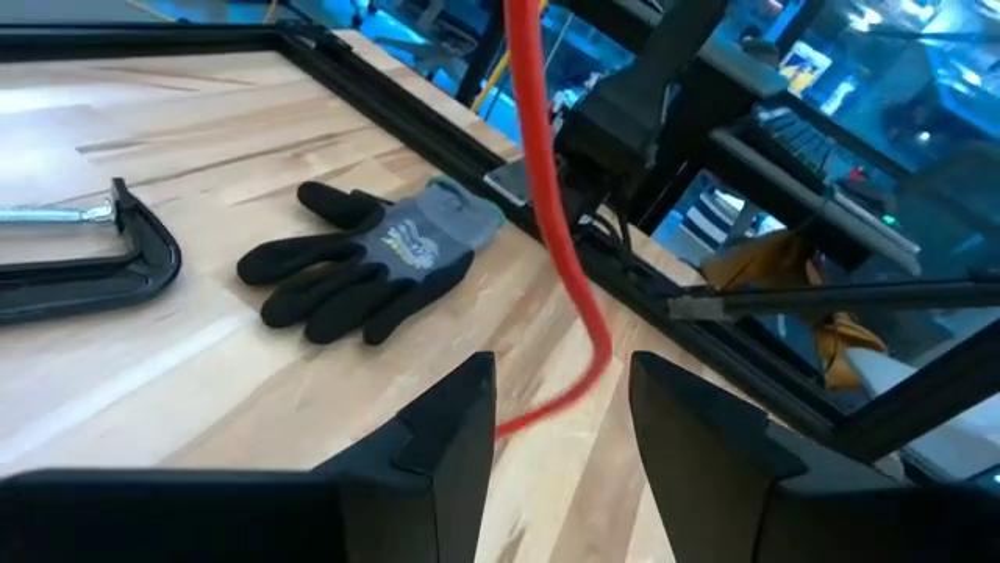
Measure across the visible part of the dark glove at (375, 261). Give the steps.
Physical span ~ 17.4 cm
Endpoints: (238, 265), (472, 259)
Apparent span = sqrt((472 - 238)**2 + (265 - 259)**2) = 234 px
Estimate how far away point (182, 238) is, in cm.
31.7
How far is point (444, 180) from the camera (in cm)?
47.0
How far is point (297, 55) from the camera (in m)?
0.551
